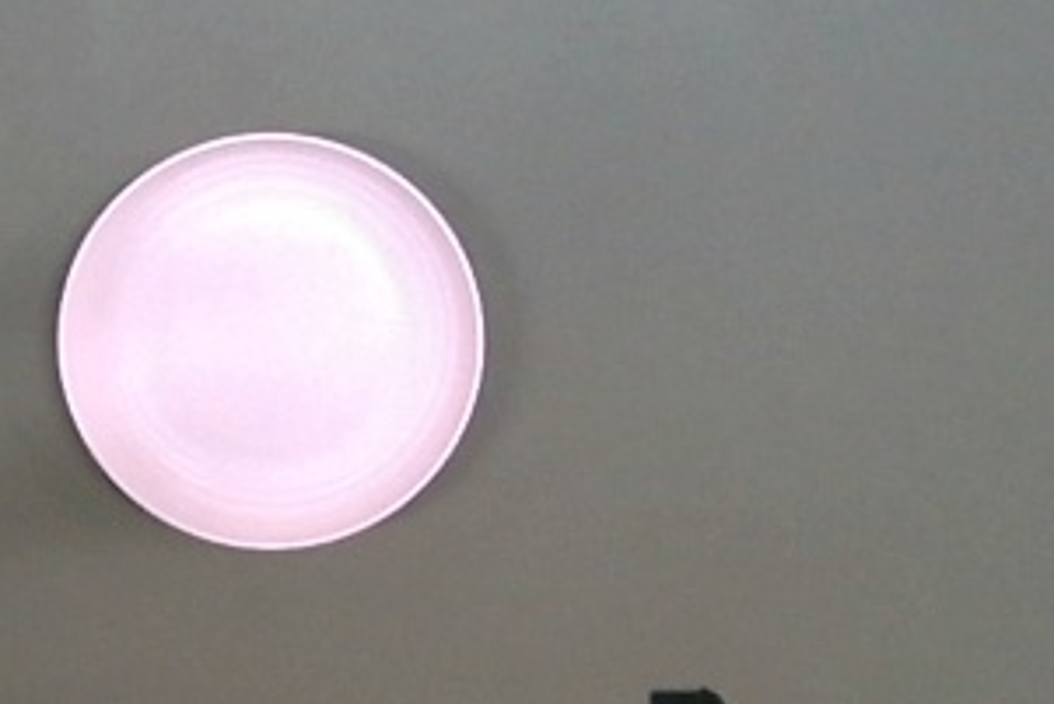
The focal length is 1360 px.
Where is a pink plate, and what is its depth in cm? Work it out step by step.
Position in the image: (267, 306)
Opposite edges: (61, 341), (481, 341)
Size in pixels = 481 − 61 = 420 px
True size ≈ 19.6 cm
Distance = focal length × true size ÷ size in pixels = 1360 × 19.6 ÷ 420 = 63.5 cm
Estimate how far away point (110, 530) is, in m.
0.665
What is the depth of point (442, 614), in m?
0.675
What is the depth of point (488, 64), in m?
0.640
